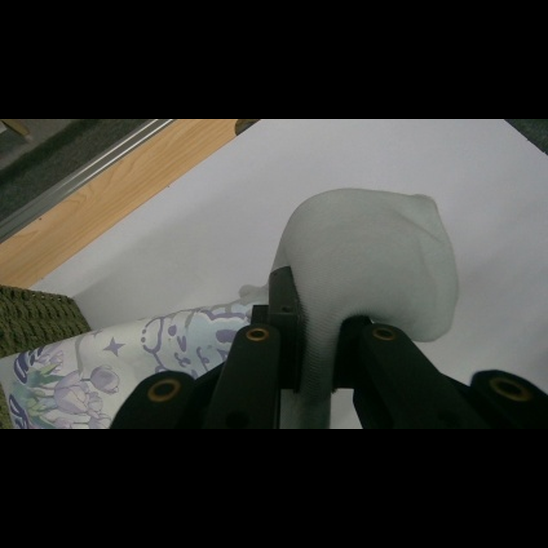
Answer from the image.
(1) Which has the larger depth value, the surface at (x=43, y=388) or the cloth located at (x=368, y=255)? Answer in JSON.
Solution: {"value": "surface at (x=43, y=388)"}
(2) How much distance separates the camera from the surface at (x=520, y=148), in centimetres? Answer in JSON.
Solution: {"value_cm": 34.7}
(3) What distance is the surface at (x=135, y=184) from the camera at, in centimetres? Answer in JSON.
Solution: {"value_cm": 39.5}
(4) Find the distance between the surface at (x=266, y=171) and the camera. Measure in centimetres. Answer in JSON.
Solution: {"value_cm": 36.3}
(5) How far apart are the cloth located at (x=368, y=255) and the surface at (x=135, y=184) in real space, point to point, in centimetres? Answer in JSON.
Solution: {"value_cm": 39.7}
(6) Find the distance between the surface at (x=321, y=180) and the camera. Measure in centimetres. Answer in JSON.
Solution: {"value_cm": 35.6}
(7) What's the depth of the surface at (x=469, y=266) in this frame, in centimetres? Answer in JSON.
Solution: {"value_cm": 32.2}
